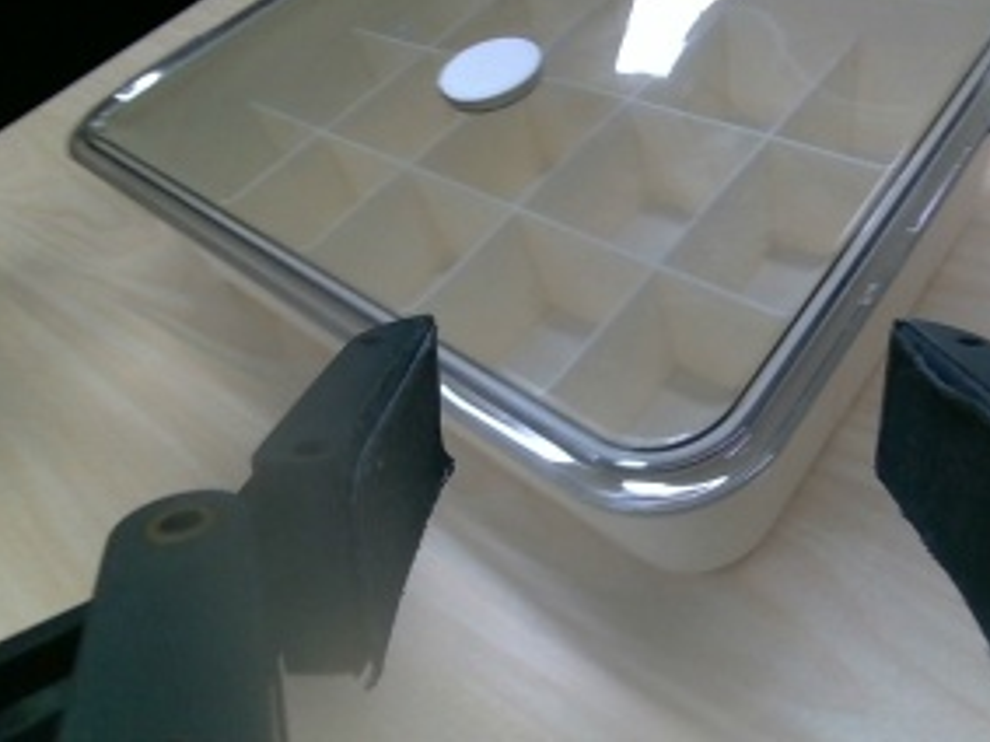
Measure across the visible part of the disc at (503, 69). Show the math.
Physical size ≈ 3.4 cm
Edge pixels: (443, 90), (542, 57)
Size in pixels = sqrt((542 - 443)^2 + (90 - 57)^2) = 104 px
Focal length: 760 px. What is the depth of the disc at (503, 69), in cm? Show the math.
Depth = focal length * physical size / size in pixels = 760 * 3.4 / 104 = 24.8 cm
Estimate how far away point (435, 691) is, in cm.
20.4
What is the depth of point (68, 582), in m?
0.255
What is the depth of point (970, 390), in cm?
8.1
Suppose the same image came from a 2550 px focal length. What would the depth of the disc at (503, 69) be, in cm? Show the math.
Depth = focal length * physical size / size in pixels = 2550 * 3.4 / 104 = 83.4 cm
